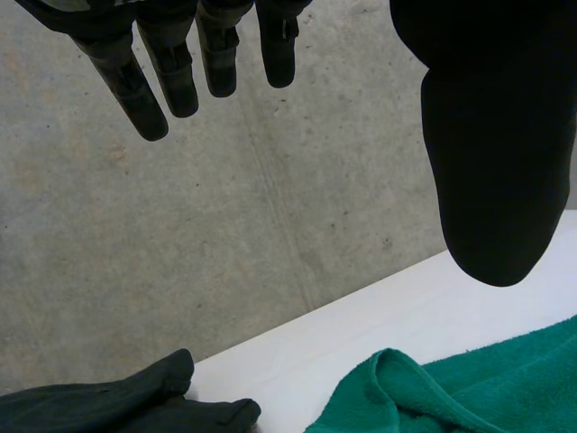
Check which of the surface at [17, 232] and the surface at [268, 401] is farther from the camera.
the surface at [17, 232]
i need the depth for the surface at [392, 253]
76.2cm
The surface at [74, 188] vs the surface at [370, 59]: is the first one nearer the camera? Return a boolean.
true
What's the depth to the surface at [164, 348]?
62.2cm
How far off is the surface at [300, 207] from whoever took this picture?
69.0cm
